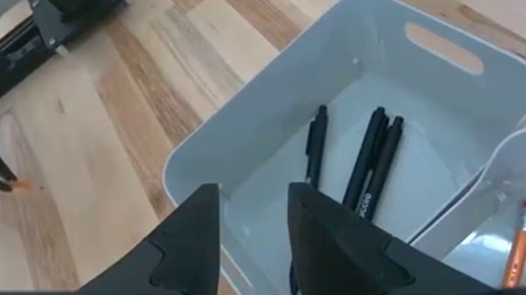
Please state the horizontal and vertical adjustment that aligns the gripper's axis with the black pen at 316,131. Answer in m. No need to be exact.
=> right: 0.07m; down: 0.07m
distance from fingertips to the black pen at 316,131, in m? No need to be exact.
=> 0.24m
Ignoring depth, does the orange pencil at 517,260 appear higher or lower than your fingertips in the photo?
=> lower
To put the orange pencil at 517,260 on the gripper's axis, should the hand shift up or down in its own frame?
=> down
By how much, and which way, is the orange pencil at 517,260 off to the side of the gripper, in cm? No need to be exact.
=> right: 16cm
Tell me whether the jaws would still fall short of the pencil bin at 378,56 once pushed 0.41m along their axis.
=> no
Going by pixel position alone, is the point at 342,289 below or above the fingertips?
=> below
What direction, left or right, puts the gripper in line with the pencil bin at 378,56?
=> right
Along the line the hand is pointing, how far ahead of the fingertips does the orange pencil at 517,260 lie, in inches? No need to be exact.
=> 4in
